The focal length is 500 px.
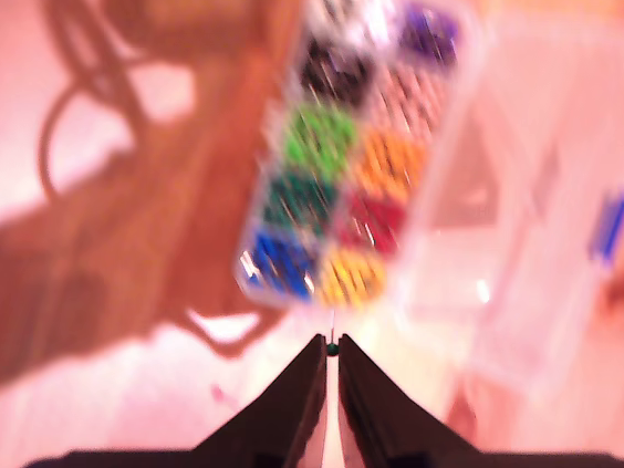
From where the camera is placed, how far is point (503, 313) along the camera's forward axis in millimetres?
229

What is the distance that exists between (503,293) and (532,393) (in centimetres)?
5.4

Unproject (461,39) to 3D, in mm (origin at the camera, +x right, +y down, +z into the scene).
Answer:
(59, -76, 198)

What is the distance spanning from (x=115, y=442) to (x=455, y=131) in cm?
18.7

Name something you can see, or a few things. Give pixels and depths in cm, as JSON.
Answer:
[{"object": "tiny dark green pin", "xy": [330, 347], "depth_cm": 11.9}]

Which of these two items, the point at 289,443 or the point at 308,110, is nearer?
the point at 289,443

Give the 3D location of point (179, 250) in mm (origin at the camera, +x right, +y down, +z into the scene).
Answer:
(-52, 7, 198)

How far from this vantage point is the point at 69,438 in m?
0.20

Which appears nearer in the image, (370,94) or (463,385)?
(370,94)

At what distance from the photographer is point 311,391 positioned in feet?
0.32

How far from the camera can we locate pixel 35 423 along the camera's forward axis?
0.649 feet

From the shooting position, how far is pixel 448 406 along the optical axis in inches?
9.11

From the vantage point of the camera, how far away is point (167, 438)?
0.684 feet

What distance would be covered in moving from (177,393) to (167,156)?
96mm

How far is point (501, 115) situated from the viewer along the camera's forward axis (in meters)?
0.21

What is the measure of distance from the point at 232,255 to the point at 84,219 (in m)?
0.06

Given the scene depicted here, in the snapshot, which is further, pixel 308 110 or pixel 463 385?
pixel 463 385

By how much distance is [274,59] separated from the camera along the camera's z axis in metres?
0.19
